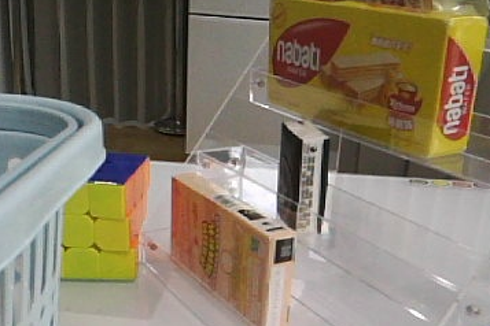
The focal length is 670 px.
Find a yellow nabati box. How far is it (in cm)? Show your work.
Pixel: (387, 74)
Opposite edges: (364, 136), (380, 4)
Size in the image = √((380 - 364)² + (136 - 4)²) = 133 px
Actual size ≈ 9.2 cm
Depth = focal length × actual size / size in the image = 670 × 9.2 / 133 = 46.3 cm
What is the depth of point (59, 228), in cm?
35.9
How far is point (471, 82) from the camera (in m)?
0.453
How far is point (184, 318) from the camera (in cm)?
53.5
